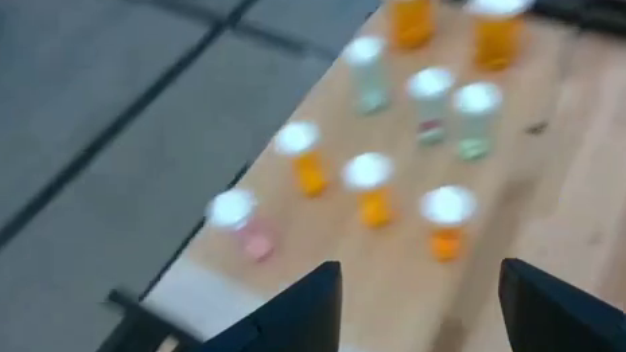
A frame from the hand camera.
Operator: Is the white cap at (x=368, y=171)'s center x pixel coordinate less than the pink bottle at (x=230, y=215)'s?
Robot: no
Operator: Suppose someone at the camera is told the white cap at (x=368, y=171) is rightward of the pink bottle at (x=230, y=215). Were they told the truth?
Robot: yes
